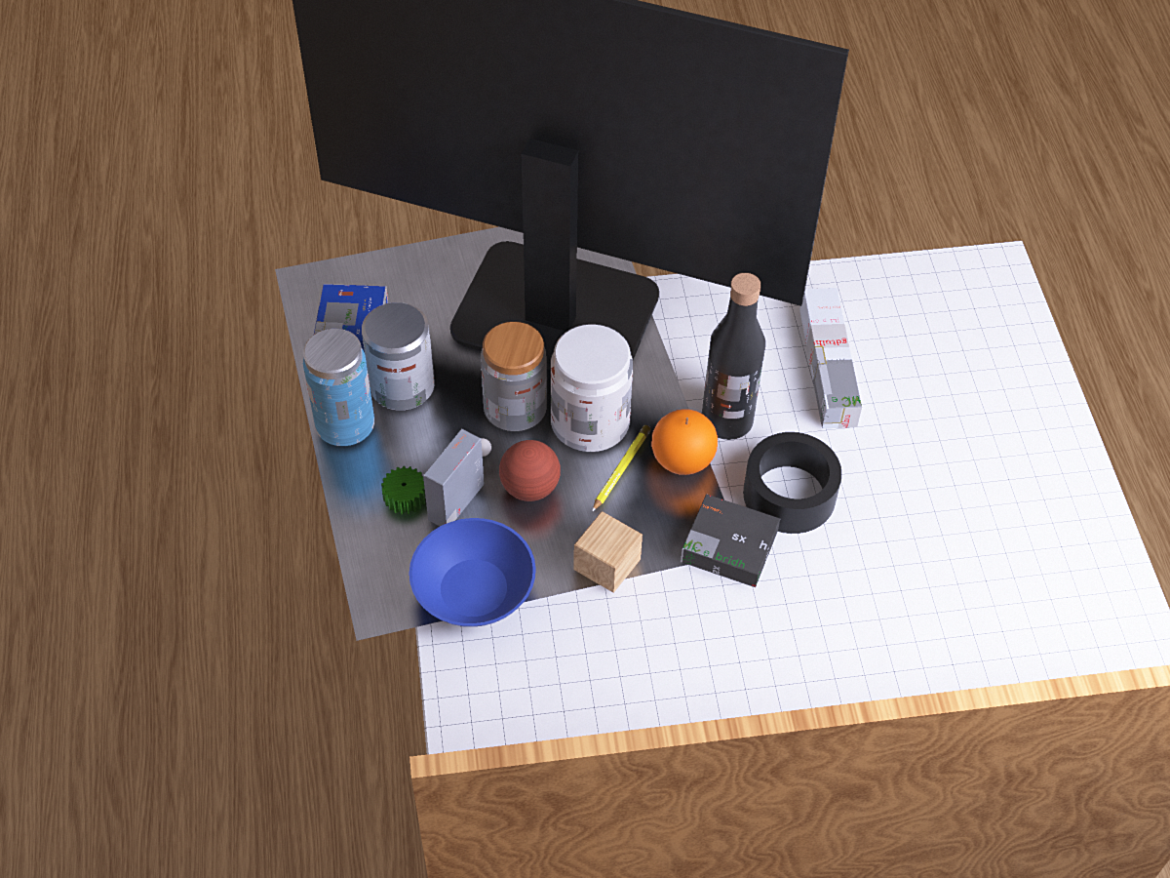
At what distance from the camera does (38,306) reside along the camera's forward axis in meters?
3.121

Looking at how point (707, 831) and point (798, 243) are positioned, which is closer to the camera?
point (707, 831)

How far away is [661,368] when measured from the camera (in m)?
1.933

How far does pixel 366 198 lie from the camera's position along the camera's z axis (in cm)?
329.9

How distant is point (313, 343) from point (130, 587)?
3.767ft

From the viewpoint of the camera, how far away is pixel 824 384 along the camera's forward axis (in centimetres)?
187.3

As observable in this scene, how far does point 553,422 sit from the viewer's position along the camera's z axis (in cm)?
185.9

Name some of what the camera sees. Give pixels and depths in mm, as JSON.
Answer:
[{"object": "jar", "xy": [338, 386], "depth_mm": 1768}]

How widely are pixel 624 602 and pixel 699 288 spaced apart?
45.2 cm

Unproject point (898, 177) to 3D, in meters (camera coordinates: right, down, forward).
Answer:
(0.635, -0.531, 3.356)

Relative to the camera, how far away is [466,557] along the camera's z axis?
176.9 cm

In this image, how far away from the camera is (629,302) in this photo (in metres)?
1.979

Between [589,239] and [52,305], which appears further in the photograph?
[52,305]

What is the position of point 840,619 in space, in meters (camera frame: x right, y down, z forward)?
(0.269, 0.190, 1.737)

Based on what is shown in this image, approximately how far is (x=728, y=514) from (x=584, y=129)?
43.6cm

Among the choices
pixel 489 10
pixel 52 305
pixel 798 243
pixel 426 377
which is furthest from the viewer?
pixel 52 305

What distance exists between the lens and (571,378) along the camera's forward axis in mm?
1764

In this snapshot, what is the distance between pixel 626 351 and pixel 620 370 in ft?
0.087
